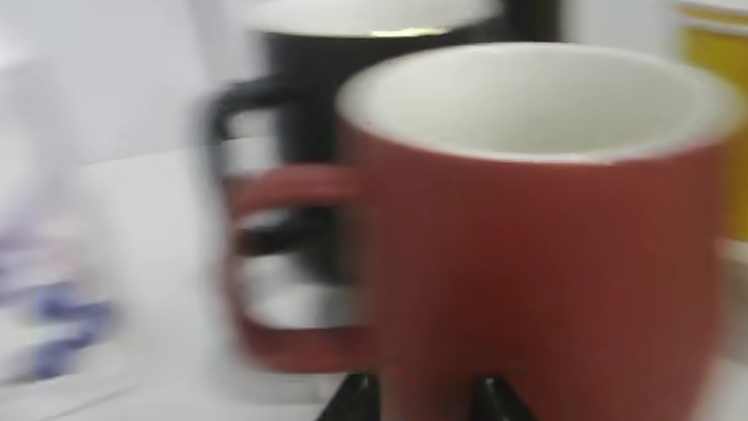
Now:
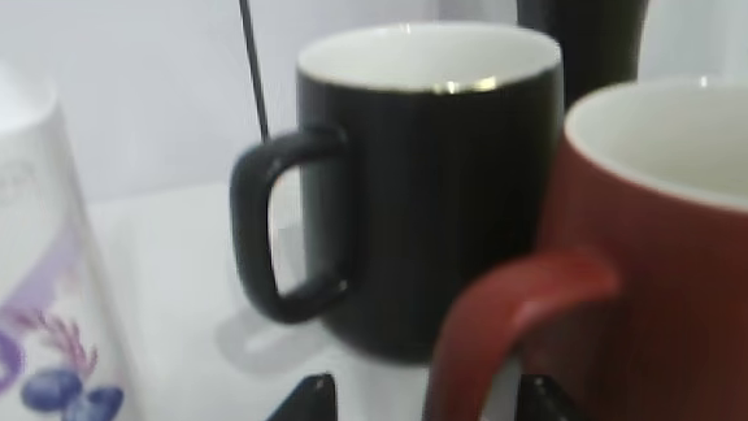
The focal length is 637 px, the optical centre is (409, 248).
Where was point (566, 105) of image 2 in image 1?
hidden
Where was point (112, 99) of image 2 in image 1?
[85, 66]
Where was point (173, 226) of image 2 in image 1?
[149, 186]
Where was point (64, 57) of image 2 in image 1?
[38, 26]
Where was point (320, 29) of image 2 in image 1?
out of view
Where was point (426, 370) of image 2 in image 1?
hidden
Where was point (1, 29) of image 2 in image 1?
out of view
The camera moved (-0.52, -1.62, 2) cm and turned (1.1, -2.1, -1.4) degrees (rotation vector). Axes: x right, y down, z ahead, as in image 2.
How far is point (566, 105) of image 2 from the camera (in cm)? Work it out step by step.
Match in image 1: hidden, so can't triangulate
Estimated depth: about 26.5 cm
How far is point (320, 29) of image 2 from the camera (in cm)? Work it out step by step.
Match in image 1: out of view, so can't triangulate
Estimated depth: about 32.1 cm
